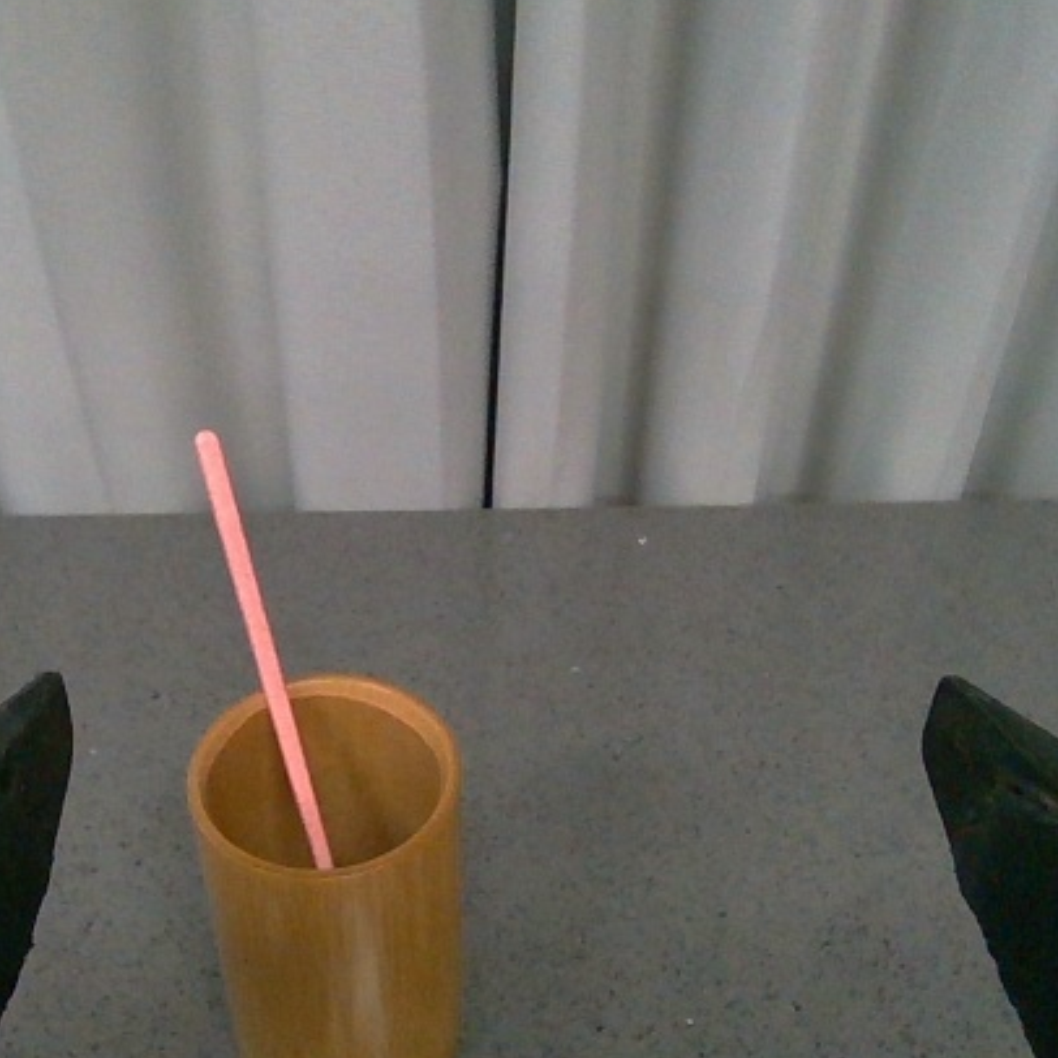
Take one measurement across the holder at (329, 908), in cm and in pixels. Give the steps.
Physical size ≈ 7.3 cm
Edges: (207, 879), (459, 879)
Size in pixels = 459 − 207 = 252 px
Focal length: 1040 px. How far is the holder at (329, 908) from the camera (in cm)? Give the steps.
Depth = focal length × physical size ÷ size in pixels = 1040 × 7.3 ÷ 252 = 30.1 cm
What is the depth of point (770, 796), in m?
0.45
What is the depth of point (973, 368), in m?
0.62
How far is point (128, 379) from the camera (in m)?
0.62
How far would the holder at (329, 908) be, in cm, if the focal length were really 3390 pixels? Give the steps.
Depth = focal length × physical size ÷ size in pixels = 3390 × 7.3 ÷ 252 = 98.2 cm
